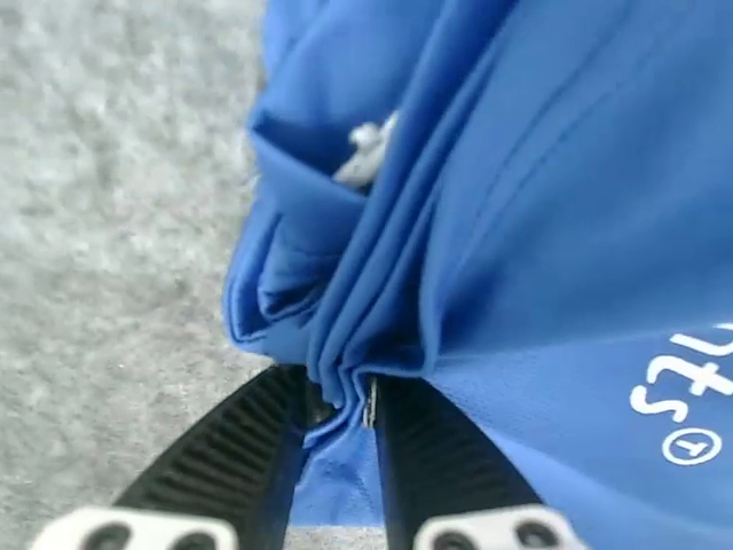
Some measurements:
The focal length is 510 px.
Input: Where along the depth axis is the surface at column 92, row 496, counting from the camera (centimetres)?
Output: I'd say 16.5 cm.
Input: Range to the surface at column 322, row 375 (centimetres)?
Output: Maybe 11.5 cm.
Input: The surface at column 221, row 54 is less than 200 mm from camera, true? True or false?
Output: True.
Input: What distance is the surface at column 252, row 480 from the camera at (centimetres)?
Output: 8.6 cm from the camera.
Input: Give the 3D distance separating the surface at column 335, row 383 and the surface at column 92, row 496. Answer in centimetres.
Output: My estimate is 10.5 cm.
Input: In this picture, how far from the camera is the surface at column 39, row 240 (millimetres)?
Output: It's about 106 mm away.
